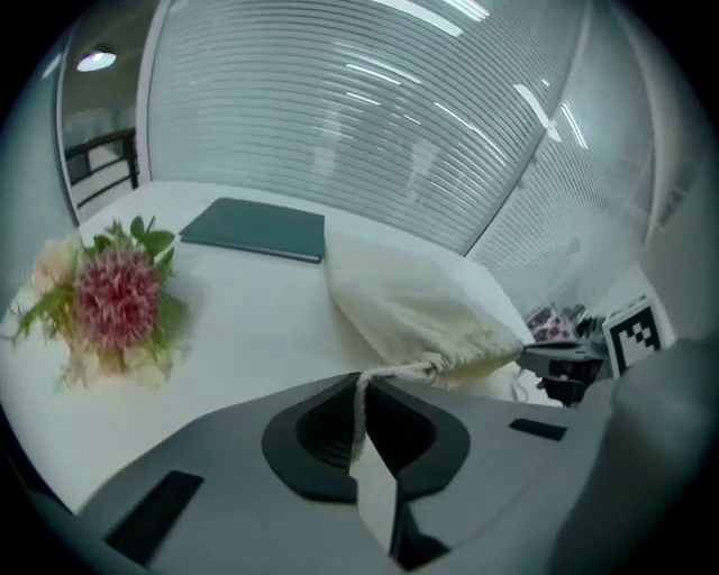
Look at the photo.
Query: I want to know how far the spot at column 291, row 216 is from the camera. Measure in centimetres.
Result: 28.3 cm
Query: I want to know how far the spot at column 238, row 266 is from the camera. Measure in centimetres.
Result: 18.3 cm
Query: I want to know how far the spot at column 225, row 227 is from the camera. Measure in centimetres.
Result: 20.6 cm
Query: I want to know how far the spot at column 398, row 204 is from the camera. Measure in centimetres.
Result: 43.1 cm
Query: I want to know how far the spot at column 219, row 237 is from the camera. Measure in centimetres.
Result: 19.0 cm
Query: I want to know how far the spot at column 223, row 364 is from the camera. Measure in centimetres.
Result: 11.0 cm
